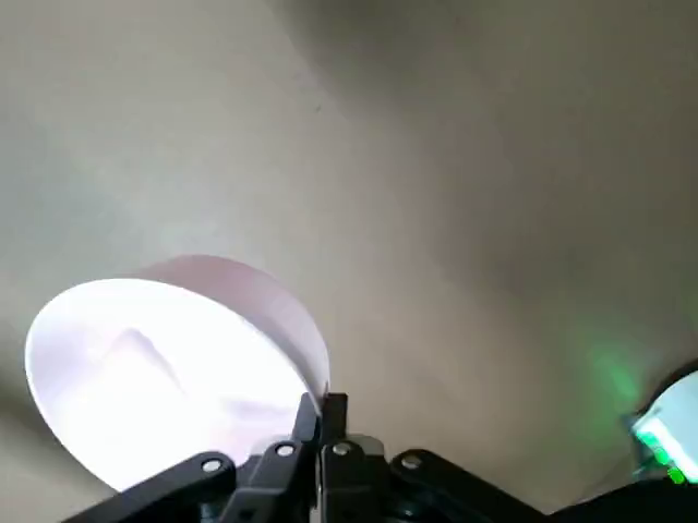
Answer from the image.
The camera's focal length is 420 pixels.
Q: How far does the camera sit from the spot at [462, 306]? I need it in cm.
A: 44
Q: Which has more distance from the camera: the spot at [323, 137] or the spot at [235, 474]?
A: spot at [323, 137]
Q: What margin of depth does the spot at [630, 321] have over the spot at [323, 487]? I need it in cm.
A: 38
